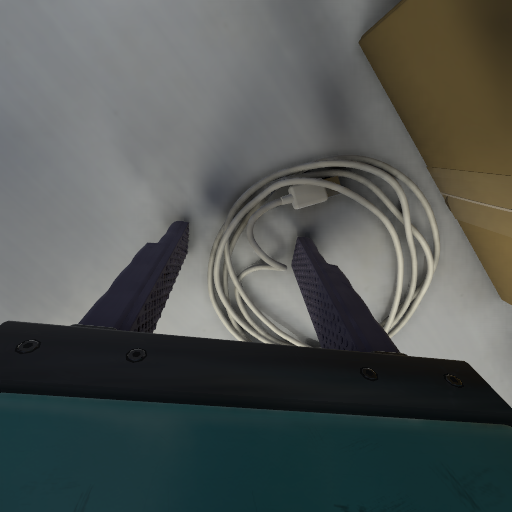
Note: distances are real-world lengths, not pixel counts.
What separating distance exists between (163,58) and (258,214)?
0.347 feet

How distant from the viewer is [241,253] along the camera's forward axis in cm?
21.3

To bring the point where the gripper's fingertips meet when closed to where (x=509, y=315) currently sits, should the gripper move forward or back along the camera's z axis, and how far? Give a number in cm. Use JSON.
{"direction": "forward", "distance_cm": 4.0}

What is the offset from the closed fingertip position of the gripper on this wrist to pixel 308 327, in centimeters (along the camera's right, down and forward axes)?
(5.4, 6.8, 3.3)

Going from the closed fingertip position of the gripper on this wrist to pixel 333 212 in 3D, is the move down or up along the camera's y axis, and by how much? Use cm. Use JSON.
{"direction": "up", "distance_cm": 2.3}

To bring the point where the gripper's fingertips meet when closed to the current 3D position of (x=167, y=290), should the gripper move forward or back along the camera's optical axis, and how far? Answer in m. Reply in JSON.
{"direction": "back", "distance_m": 0.063}

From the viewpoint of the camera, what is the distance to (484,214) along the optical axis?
0.176 meters

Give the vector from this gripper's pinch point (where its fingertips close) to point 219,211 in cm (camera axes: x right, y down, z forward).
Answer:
(-1.6, -2.3, -0.7)

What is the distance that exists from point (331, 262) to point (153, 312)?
144mm

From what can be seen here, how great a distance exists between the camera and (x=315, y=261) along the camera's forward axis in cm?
16.8

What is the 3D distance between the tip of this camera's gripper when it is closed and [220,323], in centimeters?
7.1

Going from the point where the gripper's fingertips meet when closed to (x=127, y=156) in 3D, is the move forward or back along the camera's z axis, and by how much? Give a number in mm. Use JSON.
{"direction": "back", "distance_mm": 23}

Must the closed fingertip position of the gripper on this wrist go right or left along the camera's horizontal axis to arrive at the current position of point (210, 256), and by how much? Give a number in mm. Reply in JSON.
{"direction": "left", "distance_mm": 23}

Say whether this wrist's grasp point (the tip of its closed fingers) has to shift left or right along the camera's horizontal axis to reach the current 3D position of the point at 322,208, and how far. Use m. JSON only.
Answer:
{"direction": "right", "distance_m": 0.057}

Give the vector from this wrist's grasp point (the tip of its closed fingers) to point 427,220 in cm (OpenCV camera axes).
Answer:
(13.7, -1.8, 0.5)

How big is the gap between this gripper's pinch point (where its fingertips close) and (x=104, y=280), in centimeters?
10.7

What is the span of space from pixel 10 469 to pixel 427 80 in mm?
196

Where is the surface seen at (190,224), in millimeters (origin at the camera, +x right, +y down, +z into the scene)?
(-46, -22, 203)

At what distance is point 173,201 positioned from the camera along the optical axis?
19.7 cm

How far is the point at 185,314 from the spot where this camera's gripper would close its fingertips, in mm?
75
